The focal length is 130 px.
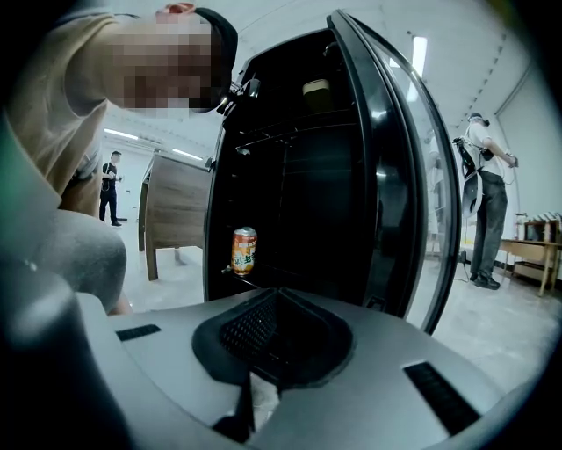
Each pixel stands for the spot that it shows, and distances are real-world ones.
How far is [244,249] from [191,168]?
0.795m

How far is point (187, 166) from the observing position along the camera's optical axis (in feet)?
2.384

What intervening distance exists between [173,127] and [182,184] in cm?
417.1

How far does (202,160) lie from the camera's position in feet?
15.286

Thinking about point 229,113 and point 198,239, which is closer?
point 229,113

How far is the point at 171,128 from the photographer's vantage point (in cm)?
280.3

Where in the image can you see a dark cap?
[224, 45]

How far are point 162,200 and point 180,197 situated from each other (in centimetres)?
11.9

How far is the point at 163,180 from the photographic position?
0.615m

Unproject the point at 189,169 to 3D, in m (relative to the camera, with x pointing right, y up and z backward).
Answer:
(-0.608, 0.348, -0.741)

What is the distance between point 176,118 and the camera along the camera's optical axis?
2434 mm

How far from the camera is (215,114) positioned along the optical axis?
8.554ft

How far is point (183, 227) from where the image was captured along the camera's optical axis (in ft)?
2.448

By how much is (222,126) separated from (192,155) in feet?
18.054

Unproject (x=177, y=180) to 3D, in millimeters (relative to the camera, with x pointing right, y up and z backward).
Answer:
(-647, 258, -688)

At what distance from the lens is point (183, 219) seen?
747 millimetres
